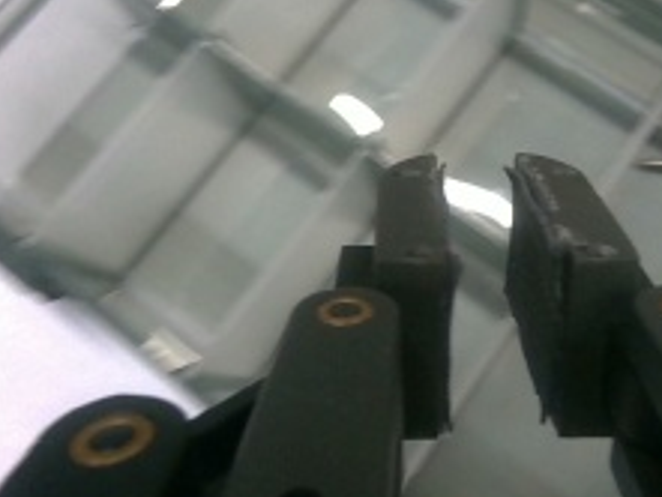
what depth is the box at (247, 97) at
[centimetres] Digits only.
18.7
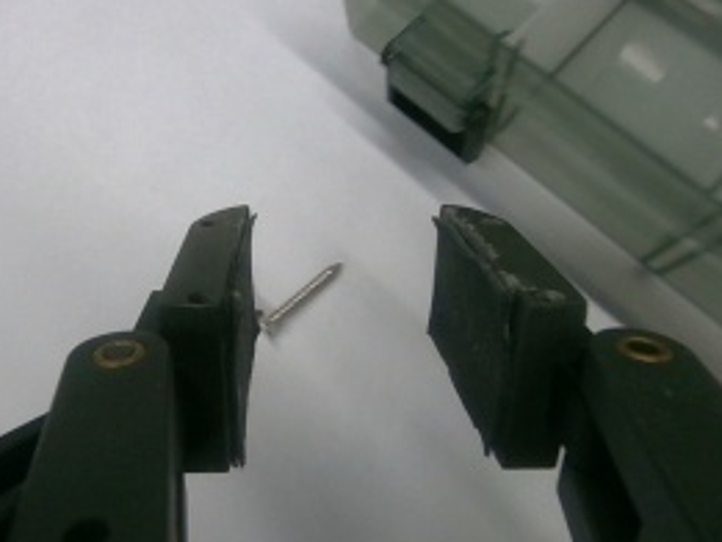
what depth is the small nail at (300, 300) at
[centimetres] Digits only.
14.8
